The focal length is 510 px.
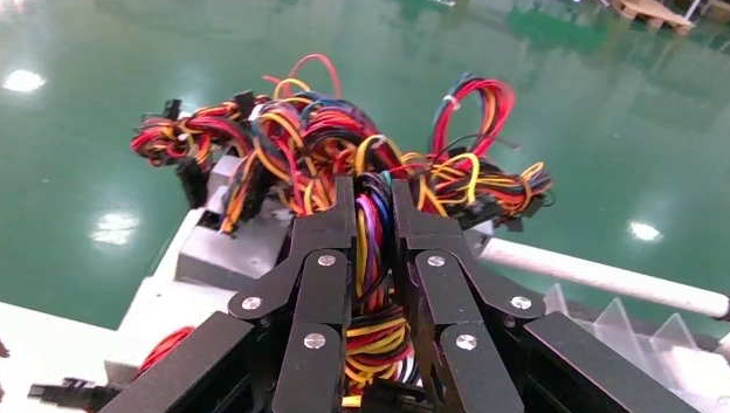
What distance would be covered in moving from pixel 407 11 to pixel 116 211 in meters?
2.789

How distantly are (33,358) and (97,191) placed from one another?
133.9 centimetres

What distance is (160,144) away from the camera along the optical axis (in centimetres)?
45.9

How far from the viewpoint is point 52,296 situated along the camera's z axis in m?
1.426

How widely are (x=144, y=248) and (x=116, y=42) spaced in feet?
4.823

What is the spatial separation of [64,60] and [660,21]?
5.019 metres

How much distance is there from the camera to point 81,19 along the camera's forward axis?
8.696 ft

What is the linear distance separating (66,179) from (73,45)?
105.6cm

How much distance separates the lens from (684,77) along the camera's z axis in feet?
12.747

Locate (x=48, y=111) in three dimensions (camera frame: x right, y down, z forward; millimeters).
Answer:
(-1303, -389, 2011)

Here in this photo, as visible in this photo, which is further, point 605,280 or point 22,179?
point 22,179

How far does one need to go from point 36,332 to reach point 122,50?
2284mm

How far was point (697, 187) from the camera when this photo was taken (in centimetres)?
273.2

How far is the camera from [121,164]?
1888 mm

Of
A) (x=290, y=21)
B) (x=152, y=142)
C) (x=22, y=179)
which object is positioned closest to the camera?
(x=152, y=142)

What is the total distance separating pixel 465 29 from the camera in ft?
12.252

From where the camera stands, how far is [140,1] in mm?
2990

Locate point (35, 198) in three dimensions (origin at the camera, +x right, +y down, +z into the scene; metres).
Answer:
(-1.120, -0.027, 1.669)

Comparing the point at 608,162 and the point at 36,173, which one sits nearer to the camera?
the point at 36,173

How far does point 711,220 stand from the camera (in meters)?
2.518

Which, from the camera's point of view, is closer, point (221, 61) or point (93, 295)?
point (93, 295)

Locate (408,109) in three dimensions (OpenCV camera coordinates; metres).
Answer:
(0.228, -0.515, 2.704)

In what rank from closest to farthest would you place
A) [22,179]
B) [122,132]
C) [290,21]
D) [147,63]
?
[22,179], [122,132], [147,63], [290,21]
